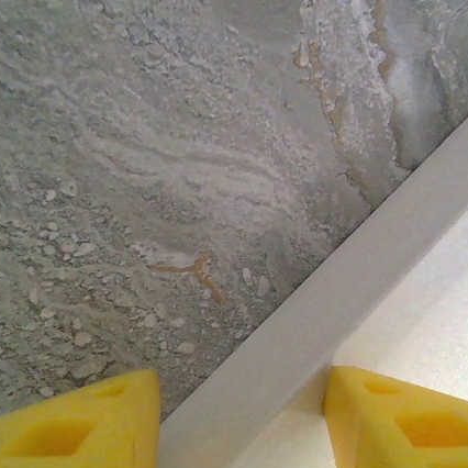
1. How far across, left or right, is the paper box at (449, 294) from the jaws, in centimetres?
Right by 5.0 centimetres.
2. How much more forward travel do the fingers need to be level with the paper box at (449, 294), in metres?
Roughly 0.017 metres.
